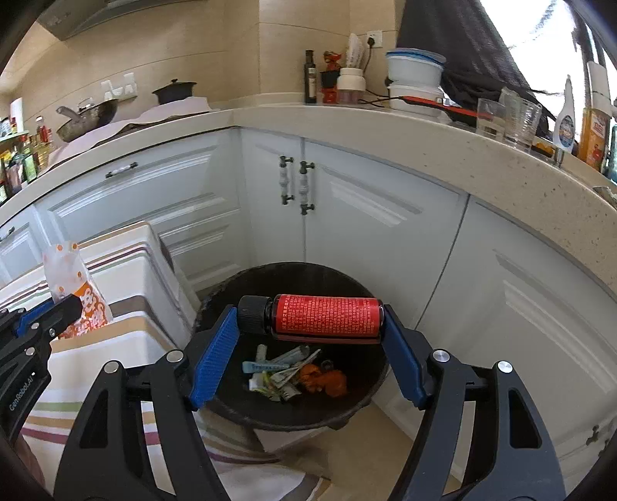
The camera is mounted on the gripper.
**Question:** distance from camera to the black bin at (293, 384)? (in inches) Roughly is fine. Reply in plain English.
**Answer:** The z-distance from the camera to the black bin at (293, 384) is 15 inches.

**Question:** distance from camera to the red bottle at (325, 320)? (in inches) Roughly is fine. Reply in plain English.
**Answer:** The z-distance from the camera to the red bottle at (325, 320) is 4 inches.

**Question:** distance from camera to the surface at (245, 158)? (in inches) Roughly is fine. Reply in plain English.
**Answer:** The z-distance from the camera to the surface at (245, 158) is 30 inches.

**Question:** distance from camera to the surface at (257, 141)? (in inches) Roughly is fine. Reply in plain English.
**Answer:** The z-distance from the camera to the surface at (257, 141) is 25 inches.

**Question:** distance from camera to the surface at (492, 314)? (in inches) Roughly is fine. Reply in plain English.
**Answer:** The z-distance from the camera to the surface at (492, 314) is 9 inches.

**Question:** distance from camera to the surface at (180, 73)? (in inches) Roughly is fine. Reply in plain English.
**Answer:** The z-distance from the camera to the surface at (180, 73) is 33 inches.

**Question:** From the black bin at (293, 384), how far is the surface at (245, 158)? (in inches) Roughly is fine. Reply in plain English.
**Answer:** Measured point to point, the black bin at (293, 384) and the surface at (245, 158) are 27 inches apart.

